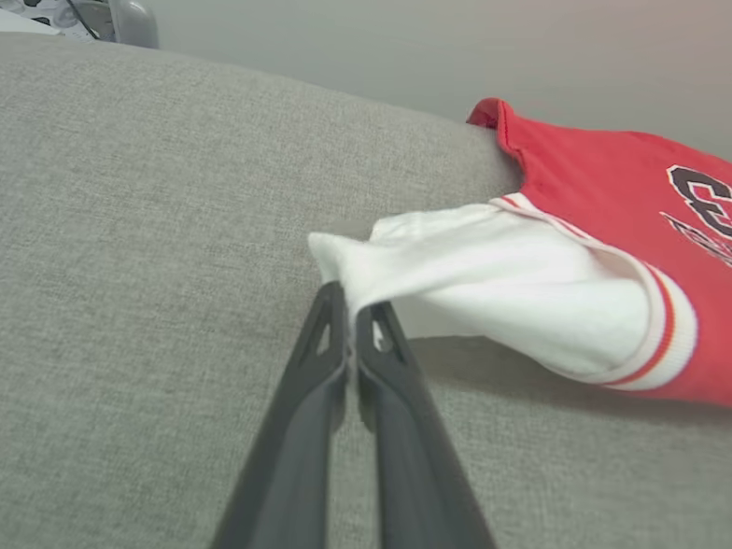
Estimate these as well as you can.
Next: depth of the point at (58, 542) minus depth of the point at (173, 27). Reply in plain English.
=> Close to -375 mm.
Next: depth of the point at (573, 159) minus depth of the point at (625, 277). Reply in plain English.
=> Close to 132 mm.
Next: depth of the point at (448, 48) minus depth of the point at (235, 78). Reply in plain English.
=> Close to 196 mm.
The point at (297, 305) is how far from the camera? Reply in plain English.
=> About 173 mm from the camera.
